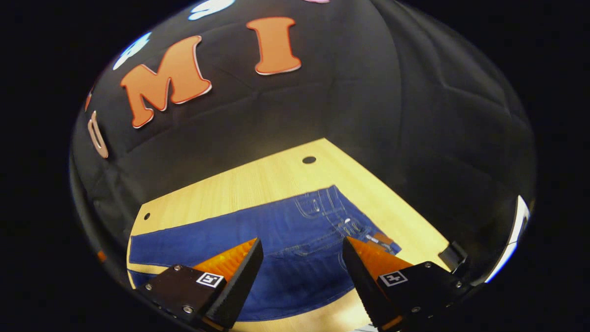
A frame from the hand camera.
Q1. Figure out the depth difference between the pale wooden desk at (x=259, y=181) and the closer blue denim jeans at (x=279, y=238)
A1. 20.9 cm

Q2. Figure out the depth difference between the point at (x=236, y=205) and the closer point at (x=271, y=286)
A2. 23.3 cm

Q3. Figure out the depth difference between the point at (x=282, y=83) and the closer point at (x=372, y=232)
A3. 19.7 cm

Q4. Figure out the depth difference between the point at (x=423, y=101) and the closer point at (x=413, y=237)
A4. 15.0 cm

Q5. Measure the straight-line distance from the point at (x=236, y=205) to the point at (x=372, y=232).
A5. 37.6 cm

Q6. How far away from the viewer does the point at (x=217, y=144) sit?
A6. 52.8 cm

